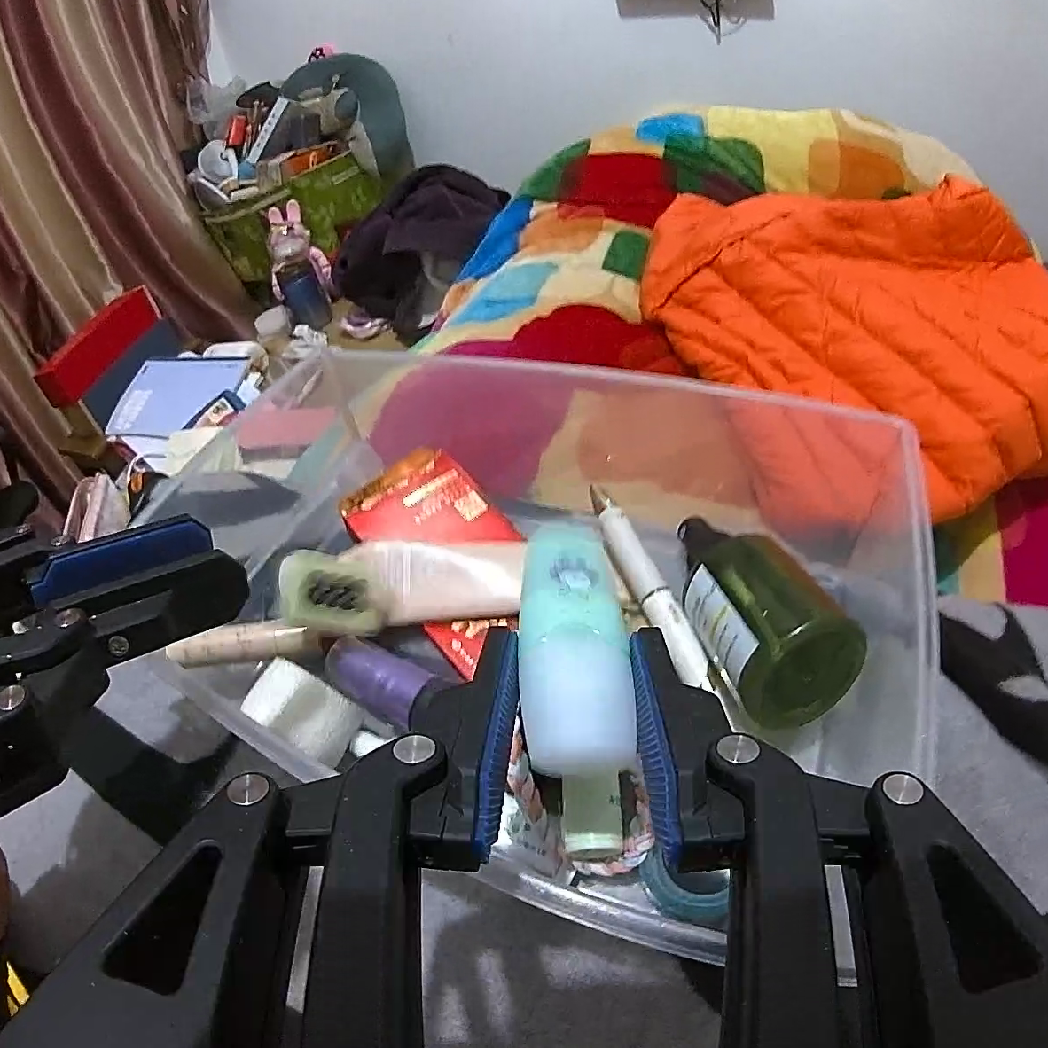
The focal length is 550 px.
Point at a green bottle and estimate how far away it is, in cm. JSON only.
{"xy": [787, 645], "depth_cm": 12.9}
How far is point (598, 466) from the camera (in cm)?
21.8
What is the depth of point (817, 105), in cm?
106.2
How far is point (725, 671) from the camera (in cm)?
14.7
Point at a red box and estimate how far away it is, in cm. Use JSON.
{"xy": [127, 316], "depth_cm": 76.8}
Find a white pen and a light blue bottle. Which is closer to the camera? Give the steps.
White pen: pixel (634, 565), depth ≈ 18.9 cm
Light blue bottle: pixel (575, 668), depth ≈ 10.9 cm
Depths: 10.9 < 18.9
Closer: light blue bottle
